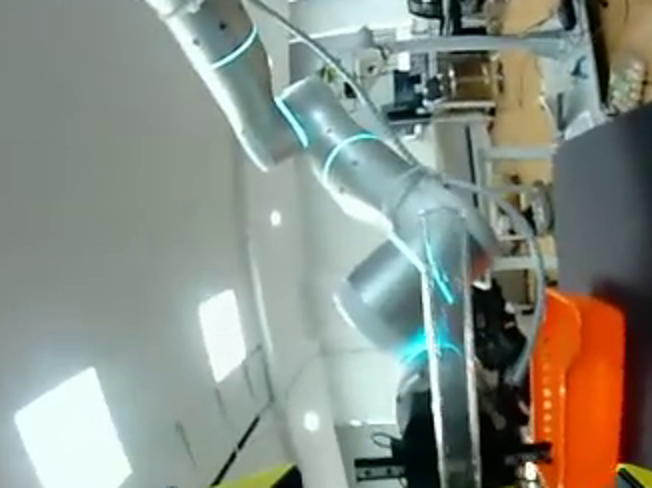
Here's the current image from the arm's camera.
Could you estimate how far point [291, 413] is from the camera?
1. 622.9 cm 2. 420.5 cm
2. 420.5 cm
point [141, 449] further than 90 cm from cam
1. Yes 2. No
1. Yes
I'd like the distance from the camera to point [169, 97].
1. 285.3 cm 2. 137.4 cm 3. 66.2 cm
1. 285.3 cm
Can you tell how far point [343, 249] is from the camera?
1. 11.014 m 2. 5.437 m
2. 5.437 m
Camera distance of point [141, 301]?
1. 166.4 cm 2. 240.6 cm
2. 240.6 cm
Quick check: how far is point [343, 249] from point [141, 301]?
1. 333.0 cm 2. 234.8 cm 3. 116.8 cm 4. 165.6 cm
1. 333.0 cm
